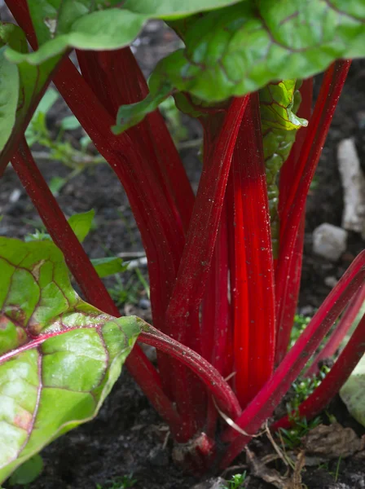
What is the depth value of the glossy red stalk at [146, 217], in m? 0.512 m from the camera.
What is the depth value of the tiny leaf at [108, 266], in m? 0.553 m from the camera.
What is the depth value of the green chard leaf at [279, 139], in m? 0.503 m from the camera.
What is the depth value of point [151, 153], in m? 0.519 m from the camera.
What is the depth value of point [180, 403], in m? 0.551 m from the camera.
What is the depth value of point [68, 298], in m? 0.465 m from the camera.
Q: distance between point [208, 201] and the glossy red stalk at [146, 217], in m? Best guess: 0.058 m.
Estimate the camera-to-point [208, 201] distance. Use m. About 0.466 m.
